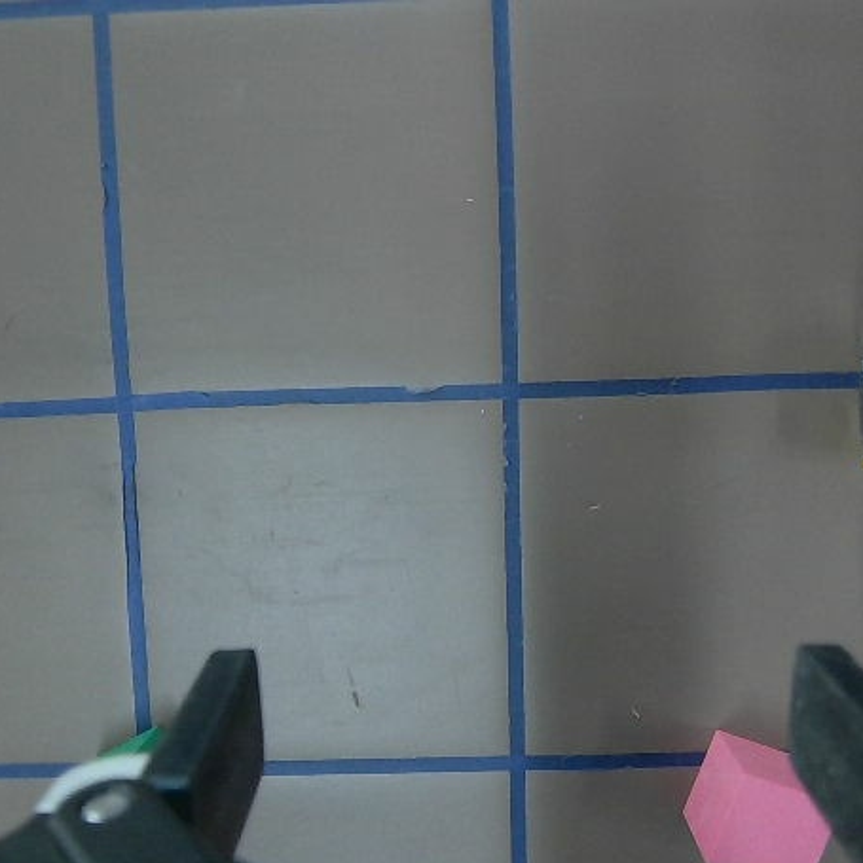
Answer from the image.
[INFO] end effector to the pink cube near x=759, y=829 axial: 11.9 in
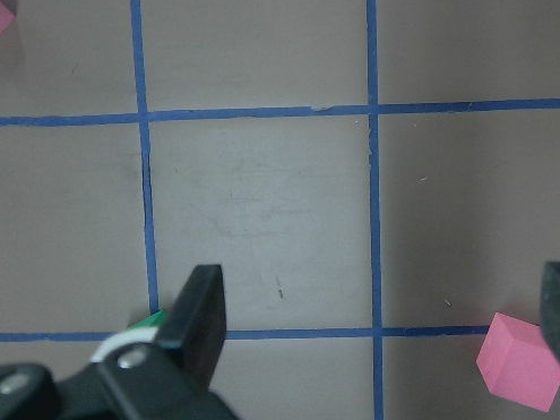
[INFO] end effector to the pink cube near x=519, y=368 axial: 12.0 in
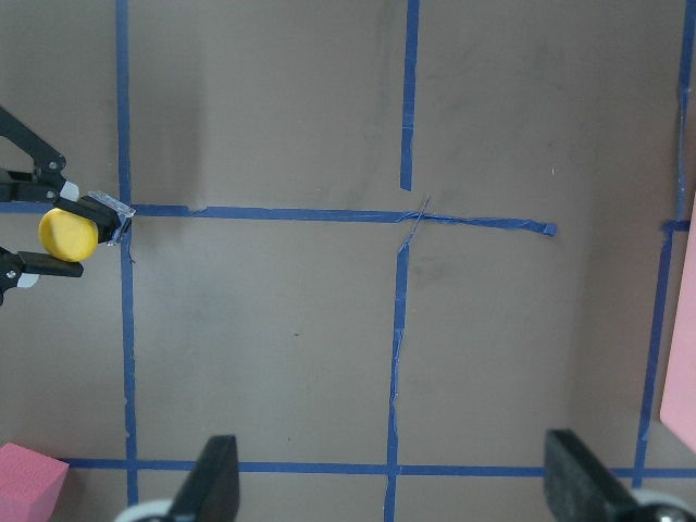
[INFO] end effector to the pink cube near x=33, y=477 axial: 10.1 in
